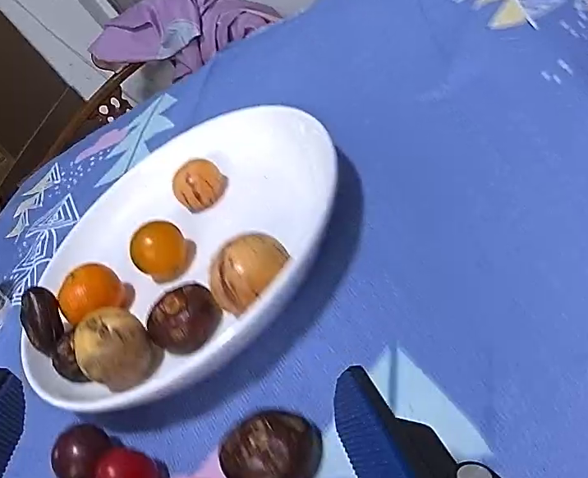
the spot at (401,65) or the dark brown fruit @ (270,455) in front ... The dark brown fruit @ (270,455).
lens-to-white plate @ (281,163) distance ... 0.349 metres.
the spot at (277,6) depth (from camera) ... 1.285 metres.
